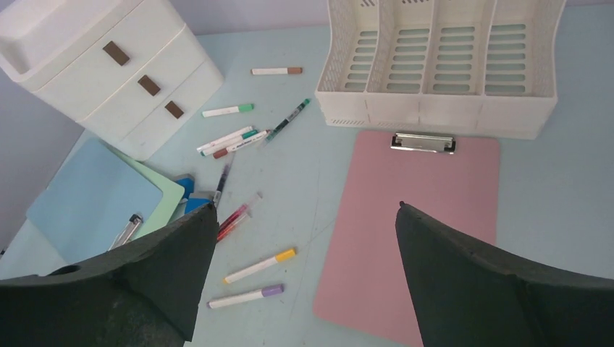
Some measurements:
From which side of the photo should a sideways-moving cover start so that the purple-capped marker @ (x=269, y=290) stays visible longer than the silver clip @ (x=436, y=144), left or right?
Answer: right
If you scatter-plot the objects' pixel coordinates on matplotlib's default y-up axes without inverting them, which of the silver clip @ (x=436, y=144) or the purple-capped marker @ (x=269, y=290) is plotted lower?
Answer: the silver clip
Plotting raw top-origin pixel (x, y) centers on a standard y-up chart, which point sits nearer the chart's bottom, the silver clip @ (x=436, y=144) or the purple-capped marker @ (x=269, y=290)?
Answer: the silver clip
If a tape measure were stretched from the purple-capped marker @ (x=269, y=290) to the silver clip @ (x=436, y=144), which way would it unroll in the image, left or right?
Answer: right
